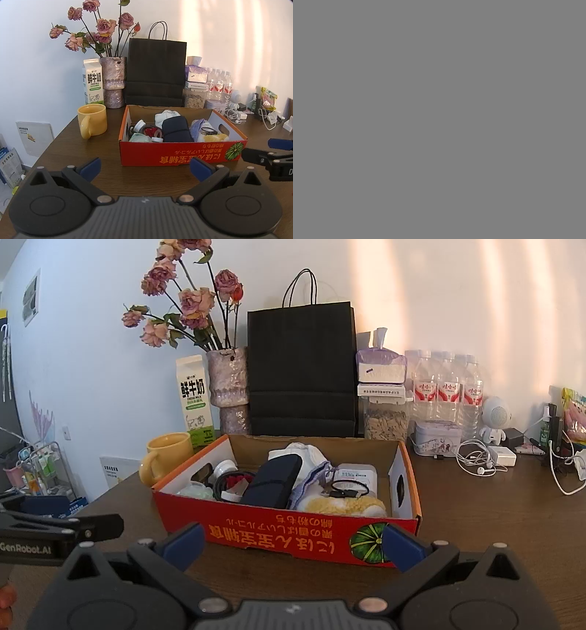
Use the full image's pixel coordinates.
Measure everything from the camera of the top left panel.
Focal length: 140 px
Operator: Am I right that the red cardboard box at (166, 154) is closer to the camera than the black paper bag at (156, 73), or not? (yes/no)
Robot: yes
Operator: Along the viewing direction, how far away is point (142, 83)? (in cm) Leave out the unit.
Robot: 61.0
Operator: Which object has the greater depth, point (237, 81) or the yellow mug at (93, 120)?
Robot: point (237, 81)
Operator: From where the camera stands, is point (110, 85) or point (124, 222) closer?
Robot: point (124, 222)
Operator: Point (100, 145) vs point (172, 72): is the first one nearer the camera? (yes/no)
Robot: yes
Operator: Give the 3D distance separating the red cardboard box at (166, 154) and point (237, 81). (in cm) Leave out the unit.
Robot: 73.2
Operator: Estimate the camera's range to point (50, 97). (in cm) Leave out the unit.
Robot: 73.6
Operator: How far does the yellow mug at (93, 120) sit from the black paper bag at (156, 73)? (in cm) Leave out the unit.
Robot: 34.9
